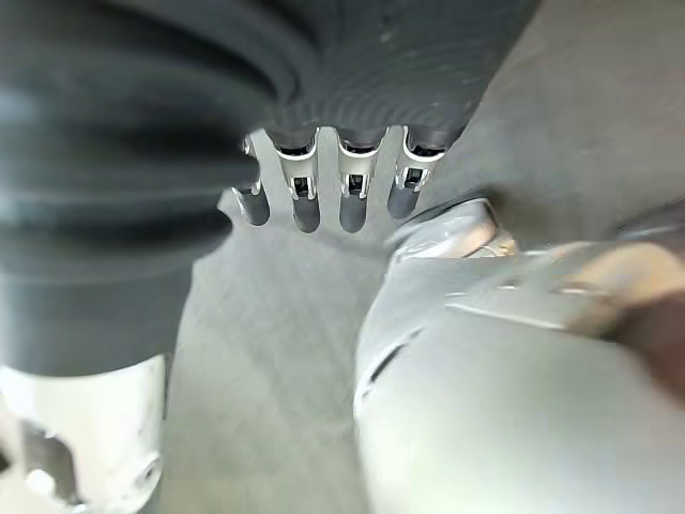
**Question:** Estimate the distance from the camera to point <492, 117>. Report lengths in cm. A rough figure will do.
**Answer:** 54 cm

**Question:** In this picture, how far from the camera is point <468, 390>? Report lengths in cm. A rough figure will do.
**Answer:** 14 cm

**Question:** What's the depth to point <60, 351>? Report lengths in cm. A rough figure will do.
**Answer:** 5 cm

**Question:** point <451, 63> vs point <30, 193>, which is further away
**Answer:** point <451, 63>

